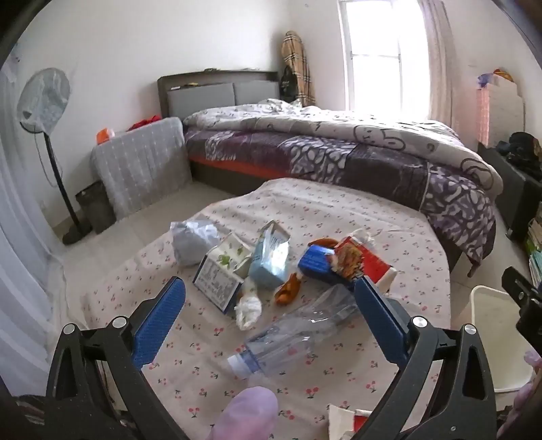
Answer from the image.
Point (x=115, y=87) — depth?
approx. 1074 mm

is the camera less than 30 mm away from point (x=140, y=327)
no

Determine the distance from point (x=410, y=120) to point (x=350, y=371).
approx. 1885 mm

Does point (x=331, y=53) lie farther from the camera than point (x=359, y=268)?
yes

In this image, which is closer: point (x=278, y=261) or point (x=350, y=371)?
point (x=350, y=371)

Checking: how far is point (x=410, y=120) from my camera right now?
approx. 1332 mm

